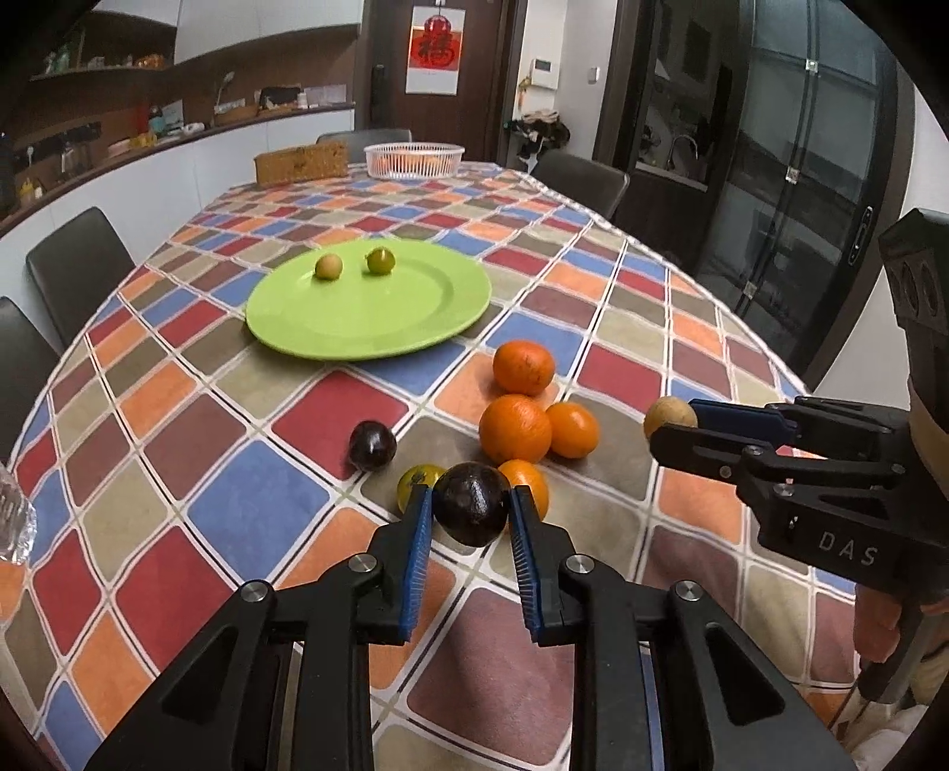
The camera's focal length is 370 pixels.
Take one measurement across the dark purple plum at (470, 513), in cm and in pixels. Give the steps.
True size ≈ 2.8 cm
Endpoints: (469, 546), (472, 461)
Size in the image = √((472 − 469)² + (546 − 461)²) = 85 px
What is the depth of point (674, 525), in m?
0.181
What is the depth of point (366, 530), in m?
0.167
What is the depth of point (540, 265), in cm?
41.1
